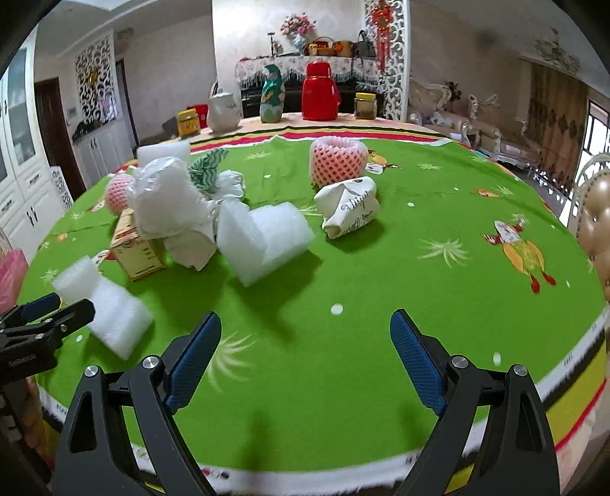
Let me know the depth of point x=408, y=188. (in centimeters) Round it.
~35 cm
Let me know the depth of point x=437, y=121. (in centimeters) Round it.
~224 cm
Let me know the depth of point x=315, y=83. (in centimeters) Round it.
~69 cm
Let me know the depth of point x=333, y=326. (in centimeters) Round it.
~18 cm
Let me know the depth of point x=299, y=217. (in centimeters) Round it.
~21 cm
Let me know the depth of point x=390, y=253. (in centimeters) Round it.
~23 cm
